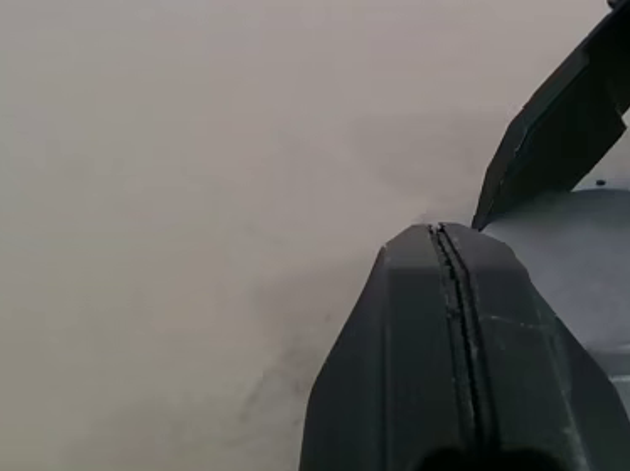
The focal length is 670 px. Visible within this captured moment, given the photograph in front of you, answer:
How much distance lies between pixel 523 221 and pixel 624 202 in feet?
0.083

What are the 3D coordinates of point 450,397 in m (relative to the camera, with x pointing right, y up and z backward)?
(0.012, -0.015, -0.059)

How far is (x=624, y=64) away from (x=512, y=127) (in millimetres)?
34

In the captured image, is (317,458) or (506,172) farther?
(506,172)

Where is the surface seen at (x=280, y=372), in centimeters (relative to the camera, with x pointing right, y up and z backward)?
(-0.9, -3.8, -18.6)

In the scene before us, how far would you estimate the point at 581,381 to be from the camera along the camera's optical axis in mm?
63

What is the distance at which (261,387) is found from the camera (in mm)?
183

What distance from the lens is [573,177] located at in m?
0.172

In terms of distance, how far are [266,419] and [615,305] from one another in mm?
92

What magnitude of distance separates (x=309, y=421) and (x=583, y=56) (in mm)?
134

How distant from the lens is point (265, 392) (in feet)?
0.597

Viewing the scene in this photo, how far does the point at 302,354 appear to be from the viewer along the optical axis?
7.49 inches

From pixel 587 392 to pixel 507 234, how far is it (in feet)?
0.321

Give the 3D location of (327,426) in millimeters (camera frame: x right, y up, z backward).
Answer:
(1, -18, -63)

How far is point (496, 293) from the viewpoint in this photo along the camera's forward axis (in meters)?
0.071

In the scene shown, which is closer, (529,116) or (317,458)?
(317,458)

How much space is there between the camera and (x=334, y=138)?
28.5 cm

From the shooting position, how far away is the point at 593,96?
0.165 meters

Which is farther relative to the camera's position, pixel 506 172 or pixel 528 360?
pixel 506 172

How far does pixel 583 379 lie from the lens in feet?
0.208
